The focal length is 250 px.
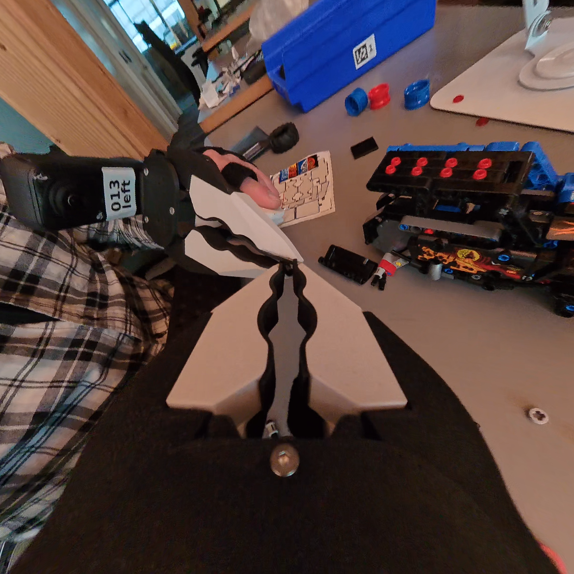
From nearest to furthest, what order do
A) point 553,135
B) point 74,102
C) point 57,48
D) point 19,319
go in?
1. point 553,135
2. point 19,319
3. point 57,48
4. point 74,102

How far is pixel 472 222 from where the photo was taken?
149mm

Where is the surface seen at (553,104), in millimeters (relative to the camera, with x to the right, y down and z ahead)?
(255, -173, 237)

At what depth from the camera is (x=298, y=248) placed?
0.964 ft

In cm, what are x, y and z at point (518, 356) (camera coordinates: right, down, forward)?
(14.2, 4.4, 15.1)

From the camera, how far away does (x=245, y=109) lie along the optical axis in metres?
0.705

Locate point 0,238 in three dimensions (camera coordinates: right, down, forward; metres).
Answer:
(-0.302, -0.050, 0.262)

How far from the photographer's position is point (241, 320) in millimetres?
90

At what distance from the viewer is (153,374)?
0.070 metres

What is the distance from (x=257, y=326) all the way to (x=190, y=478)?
0.156 ft

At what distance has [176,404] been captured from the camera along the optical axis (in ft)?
0.207

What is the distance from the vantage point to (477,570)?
3.7 centimetres

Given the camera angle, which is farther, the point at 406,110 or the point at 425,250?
the point at 406,110

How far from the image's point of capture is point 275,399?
0.675 feet

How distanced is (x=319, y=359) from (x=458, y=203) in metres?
0.151

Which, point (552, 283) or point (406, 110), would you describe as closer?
point (552, 283)

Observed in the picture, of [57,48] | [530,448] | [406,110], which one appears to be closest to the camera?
[530,448]

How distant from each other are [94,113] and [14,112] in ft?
9.042

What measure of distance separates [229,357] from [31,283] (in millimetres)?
332

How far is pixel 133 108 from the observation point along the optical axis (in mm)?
684

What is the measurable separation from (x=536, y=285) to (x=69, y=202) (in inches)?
11.88

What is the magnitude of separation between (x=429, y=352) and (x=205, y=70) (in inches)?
91.73

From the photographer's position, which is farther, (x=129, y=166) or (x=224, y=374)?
(x=129, y=166)
